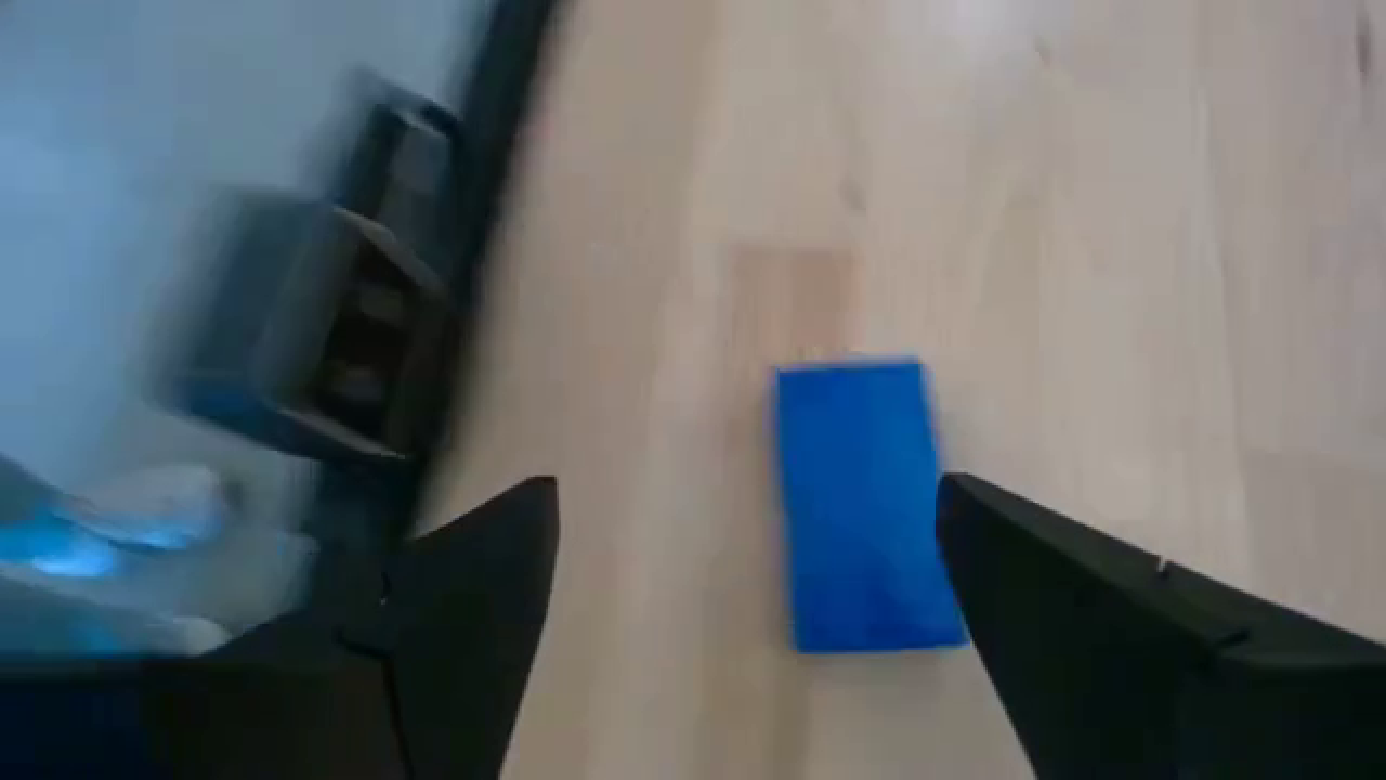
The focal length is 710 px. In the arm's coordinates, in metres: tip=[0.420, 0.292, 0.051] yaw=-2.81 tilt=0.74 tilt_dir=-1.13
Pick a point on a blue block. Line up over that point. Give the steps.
Blue block: pixel (869, 503)
Going straight down, the gripper lands at: (761, 559)
Offset right in the picture ≈ 0.023 m
Offset up in the picture ≈ 0.010 m
Picture right, in the arm's axes = (cos(yaw), sin(yaw)) = (cos(-2.81), sin(-2.81)) = (-0.946, -0.326)
Picture up, in the arm's axes = (-sin(yaw), cos(yaw)) = (0.326, -0.946)
Move = offset right × picture right + offset up × picture up = 0.023 × (-0.946, -0.326) + 0.010 × (0.326, -0.946) = (-0.018, -0.017) m
Target = tip + move = (0.420, 0.292) + (-0.018, -0.017) = (0.402, 0.275) m
Distance to move = √((-0.018)² + (-0.017)²) = 0.025 m
Lined up to begin with (within 0.02 m)? 0.025 ≥ 0.02, so no
